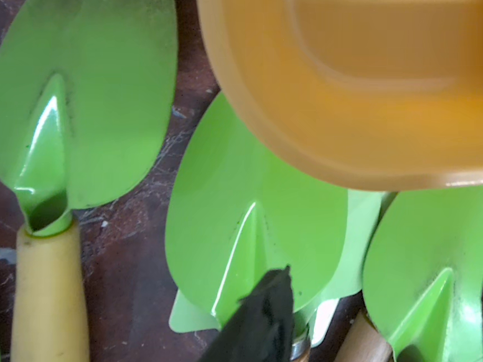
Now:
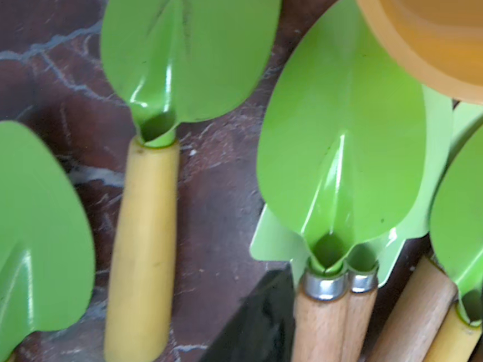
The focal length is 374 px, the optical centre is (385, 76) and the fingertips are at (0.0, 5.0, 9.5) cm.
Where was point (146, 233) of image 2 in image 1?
[44, 325]
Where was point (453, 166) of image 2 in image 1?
[384, 220]
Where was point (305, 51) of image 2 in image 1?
[214, 116]
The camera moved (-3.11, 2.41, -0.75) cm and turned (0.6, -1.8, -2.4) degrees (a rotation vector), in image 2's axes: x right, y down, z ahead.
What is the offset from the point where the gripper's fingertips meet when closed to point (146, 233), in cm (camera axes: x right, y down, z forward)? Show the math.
Match in image 1: (44, 325)
Lens distortion: small
With the camera's turn undone = (44, 325) rotated by (-0.6, 1.8, 2.4) degrees = (53, 310)
Parallax in x = 53 - 146 = -93 px
Pixels from centre = 53 - 385 = -332 px
Depth = (focal length · move right - pixels from centre · move ahead) / parallax = (374 · (-3.11) - (-332) · (-0.75)) / (-93) = (-1163.14 - 249) / (-93) = -1412.14 / (-93) = 15.2 cm
Right of the camera ≈ -9.7 cm
Down from the camera ≈ 6.0 cm
Offset = (right, down, depth) - fingertips = (-9.7, 6.0, 15.2) - (0.0, 5.0, 9.5) = (-9.7, 1.0, 5.7) cm
Would closing now pinch that exact spot? no
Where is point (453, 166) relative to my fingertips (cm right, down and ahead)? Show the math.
Match in image 1: (384, 220)
Lens distortion: small
With the camera's turn undone = (384, 220) rotated by (-0.6, 1.8, 2.4) degrees = (390, 225)
Parallax in x = 390 - 453 = -63 px
Pixels from centre = 390 - 385 = 5 px
Depth = (focal length · move right - pixels from centre · move ahead) / parallax = (374 · (-3.11) - 5 · (-0.75)) / (-63) = (-1163.14 - (-3.75)) / (-63) = -1159.39 / (-63) = 18.4 cm
Right of the camera ≈ 3.4 cm
Down from the camera ≈ 4.1 cm
Offset = (right, down, depth) - fingertips = (3.4, 4.1, 18.4) - (0.0, 5.0, 9.5) = (3.4, -0.9, 8.9) cm
Would closing now pinch that exact spot? no
